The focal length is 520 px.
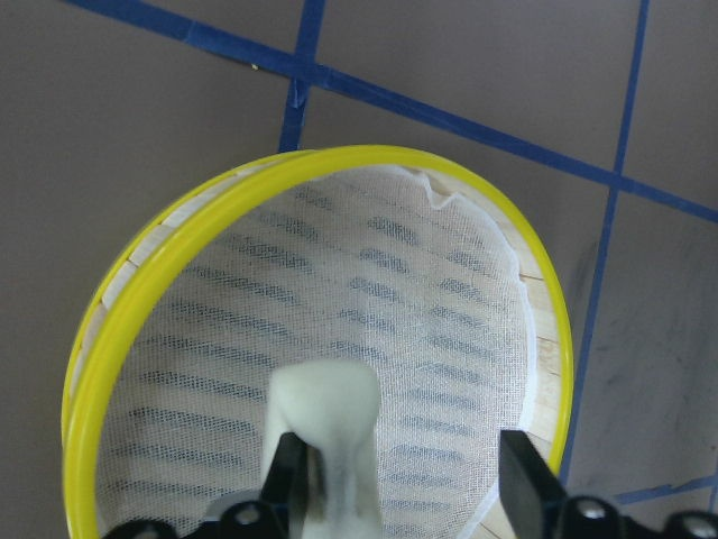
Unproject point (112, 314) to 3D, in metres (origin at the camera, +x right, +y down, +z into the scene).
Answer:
(-0.075, 0.014, 0.154)

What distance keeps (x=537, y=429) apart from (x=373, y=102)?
0.185 m

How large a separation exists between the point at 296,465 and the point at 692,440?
0.462m

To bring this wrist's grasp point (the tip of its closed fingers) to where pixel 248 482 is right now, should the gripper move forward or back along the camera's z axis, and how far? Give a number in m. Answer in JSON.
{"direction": "forward", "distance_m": 0.062}

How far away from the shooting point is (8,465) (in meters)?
0.192

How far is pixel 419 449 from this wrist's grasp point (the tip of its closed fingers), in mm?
111

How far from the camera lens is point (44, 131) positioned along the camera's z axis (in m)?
0.186

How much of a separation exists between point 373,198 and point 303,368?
95 mm

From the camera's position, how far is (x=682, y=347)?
43.2 cm

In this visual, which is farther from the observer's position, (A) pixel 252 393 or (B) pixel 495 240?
(B) pixel 495 240

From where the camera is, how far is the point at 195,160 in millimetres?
215

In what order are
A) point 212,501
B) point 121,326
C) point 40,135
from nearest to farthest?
point 121,326 → point 40,135 → point 212,501

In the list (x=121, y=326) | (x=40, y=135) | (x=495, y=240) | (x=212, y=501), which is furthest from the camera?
(x=495, y=240)

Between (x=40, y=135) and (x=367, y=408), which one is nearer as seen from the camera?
(x=367, y=408)

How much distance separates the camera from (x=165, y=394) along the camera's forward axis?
202 mm

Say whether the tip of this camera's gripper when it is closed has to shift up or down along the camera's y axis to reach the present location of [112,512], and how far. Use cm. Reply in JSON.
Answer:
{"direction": "down", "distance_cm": 3.2}

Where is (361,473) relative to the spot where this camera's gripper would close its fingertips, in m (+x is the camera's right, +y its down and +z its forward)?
(-0.013, 0.006, 0.004)

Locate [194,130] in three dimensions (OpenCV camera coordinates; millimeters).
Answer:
(-70, -57, 213)

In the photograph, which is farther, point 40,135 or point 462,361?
point 462,361

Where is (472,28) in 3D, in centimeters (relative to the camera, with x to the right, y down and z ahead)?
(5.9, -13.0, 28.1)

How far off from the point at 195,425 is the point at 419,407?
0.110m

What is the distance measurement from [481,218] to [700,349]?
0.328 metres

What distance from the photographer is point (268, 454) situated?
0.526ft

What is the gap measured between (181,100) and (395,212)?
0.102 meters

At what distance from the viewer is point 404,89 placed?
10.37 inches

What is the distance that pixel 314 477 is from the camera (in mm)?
155

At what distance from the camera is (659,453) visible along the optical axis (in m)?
0.432
